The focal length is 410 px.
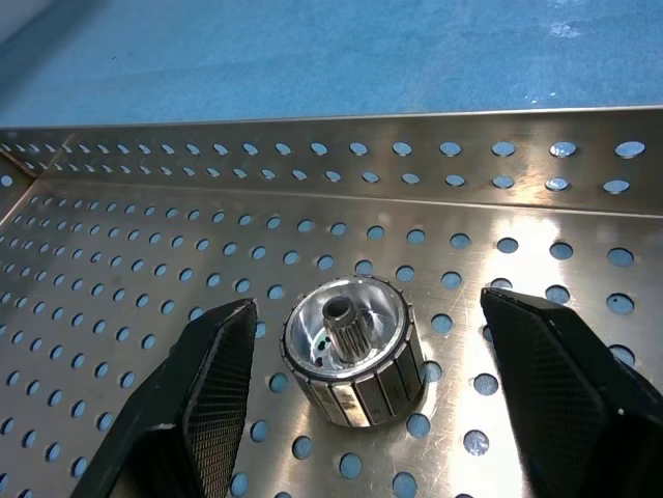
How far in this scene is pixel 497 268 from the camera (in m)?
0.13

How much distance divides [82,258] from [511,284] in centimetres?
19.9

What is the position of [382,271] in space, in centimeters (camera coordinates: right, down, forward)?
(1.9, 0.7, 14.8)

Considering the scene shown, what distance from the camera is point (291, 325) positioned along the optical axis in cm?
11.0

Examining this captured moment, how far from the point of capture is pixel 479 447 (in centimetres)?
10.5

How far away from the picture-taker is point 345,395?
0.331ft

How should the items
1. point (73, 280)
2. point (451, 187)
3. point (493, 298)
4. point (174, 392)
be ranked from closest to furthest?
point (174, 392) < point (493, 298) < point (451, 187) < point (73, 280)

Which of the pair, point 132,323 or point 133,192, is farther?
point 133,192

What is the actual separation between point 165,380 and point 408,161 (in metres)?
0.11

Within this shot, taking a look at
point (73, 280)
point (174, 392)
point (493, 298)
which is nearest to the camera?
point (174, 392)

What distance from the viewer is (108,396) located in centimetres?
15.6

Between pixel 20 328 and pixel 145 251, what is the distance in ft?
0.23

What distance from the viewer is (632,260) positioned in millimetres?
122

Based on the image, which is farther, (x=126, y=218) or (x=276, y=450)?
(x=126, y=218)

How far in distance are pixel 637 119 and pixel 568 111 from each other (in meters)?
0.02

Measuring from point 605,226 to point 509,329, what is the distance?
69 millimetres

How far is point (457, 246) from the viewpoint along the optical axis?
0.472 ft

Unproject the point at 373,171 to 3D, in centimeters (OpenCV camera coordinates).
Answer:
(1.6, -3.1, 15.7)

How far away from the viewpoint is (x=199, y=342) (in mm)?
76

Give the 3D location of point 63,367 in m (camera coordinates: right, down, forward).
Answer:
(-0.112, 0.049, 0.170)

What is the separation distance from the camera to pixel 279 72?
9.19 inches

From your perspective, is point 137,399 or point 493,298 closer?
point 137,399

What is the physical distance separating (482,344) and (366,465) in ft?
0.16
